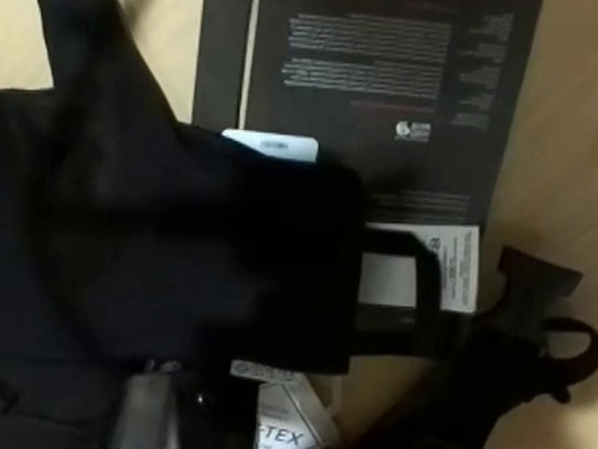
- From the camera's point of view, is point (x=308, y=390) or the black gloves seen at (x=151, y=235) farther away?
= point (x=308, y=390)
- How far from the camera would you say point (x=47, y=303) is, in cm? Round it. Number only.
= 35
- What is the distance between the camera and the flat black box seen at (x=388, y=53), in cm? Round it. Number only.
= 37
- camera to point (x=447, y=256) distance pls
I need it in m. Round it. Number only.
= 0.37
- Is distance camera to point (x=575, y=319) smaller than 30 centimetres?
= nope
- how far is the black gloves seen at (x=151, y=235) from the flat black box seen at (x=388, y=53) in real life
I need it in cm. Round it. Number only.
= 11
